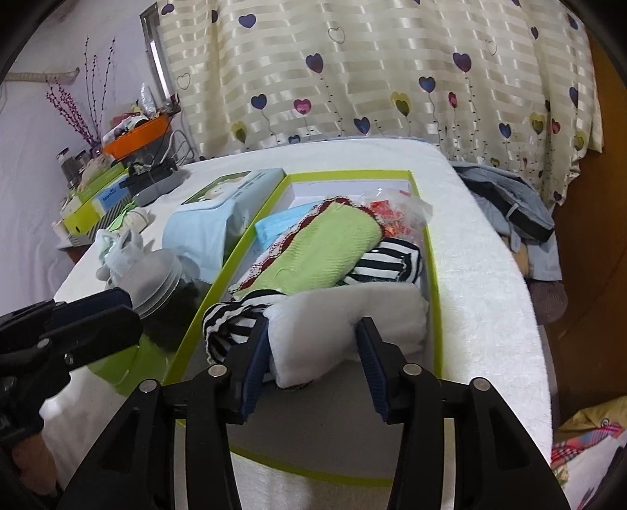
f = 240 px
which is nearer, the spot at pixel [472, 343] or the spot at pixel [369, 365]
Answer:
The spot at pixel [369, 365]
Which lies at a shorter distance from the camera: the spot at pixel [278, 160] or the spot at pixel [156, 259]?
Answer:
The spot at pixel [156, 259]
distance from camera to the spot at pixel [179, 292]? Roughly is fine.
Answer:
Approximately 16 cm
please estimate depth for the spot at pixel [450, 419]
Roughly is fine.
Answer:
Approximately 10 cm
